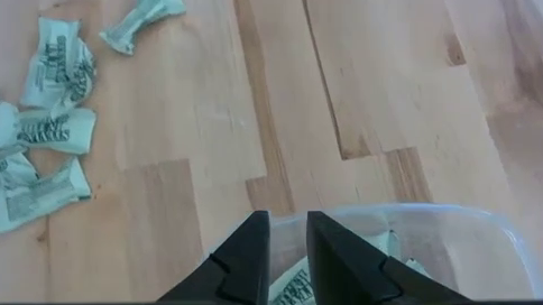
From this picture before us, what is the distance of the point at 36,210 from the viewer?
0.20 meters

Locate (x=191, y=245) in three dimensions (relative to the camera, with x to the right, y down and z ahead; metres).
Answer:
(-0.045, 0.052, 0.201)

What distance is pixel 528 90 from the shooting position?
22.0cm

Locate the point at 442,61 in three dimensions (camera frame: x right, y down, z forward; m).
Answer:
(0.104, -0.055, 0.226)

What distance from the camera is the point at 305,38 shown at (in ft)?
0.76

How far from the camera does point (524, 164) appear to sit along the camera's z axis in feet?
0.68

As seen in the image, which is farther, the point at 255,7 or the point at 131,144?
the point at 255,7

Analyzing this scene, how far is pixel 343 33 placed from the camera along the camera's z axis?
23.3cm

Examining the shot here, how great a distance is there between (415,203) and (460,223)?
0.085ft

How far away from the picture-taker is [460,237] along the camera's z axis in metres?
0.20

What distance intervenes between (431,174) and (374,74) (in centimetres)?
6.8

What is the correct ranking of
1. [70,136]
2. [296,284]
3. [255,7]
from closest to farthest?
[296,284] → [70,136] → [255,7]

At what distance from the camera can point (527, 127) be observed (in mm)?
214

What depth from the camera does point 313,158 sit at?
21.2cm

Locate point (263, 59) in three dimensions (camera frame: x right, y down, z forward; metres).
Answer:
(-0.005, -0.057, 0.229)

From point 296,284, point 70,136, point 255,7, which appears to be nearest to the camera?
point 296,284

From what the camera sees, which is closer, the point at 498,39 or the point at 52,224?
the point at 52,224

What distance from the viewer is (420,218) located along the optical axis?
0.20 metres

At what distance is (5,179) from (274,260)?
16.3 cm

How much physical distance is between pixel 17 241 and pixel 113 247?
0.190ft

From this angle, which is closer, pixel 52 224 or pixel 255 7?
pixel 52 224

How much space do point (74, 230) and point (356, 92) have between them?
0.603 feet
